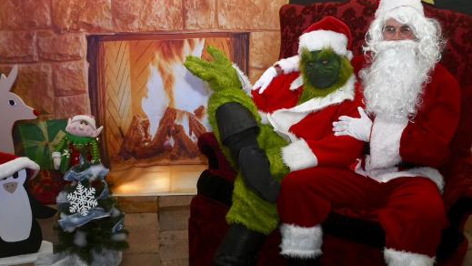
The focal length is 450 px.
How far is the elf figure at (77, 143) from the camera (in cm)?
236.3
